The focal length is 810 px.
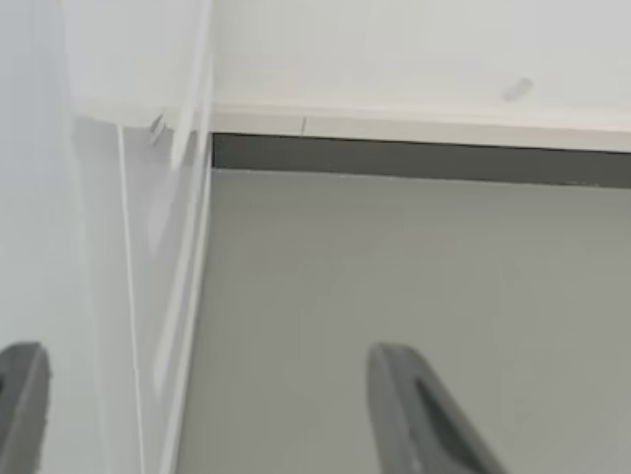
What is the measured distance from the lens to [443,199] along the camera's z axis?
2.931 feet

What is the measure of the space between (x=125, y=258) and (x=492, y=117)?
64.6cm

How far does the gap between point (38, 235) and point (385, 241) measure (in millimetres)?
628

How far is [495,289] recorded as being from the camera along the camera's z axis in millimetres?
787

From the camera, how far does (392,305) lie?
75.7 centimetres

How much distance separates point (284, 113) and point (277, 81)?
0.035 meters

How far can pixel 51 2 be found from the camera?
0.179m

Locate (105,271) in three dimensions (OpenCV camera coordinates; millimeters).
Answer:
(-66, 10, 246)

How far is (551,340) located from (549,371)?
1.52 inches

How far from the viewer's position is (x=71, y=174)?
0.206 m

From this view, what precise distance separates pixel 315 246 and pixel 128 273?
1.770 ft

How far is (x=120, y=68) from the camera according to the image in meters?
0.260

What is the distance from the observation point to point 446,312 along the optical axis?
755mm

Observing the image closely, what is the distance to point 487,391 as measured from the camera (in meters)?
0.683

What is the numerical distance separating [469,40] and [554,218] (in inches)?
7.95

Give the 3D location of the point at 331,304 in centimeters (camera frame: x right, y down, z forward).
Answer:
(1.3, 6.1, 75.1)

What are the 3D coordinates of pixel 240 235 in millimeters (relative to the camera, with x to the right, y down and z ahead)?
(-79, -2, 822)

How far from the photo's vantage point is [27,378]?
0.097 metres
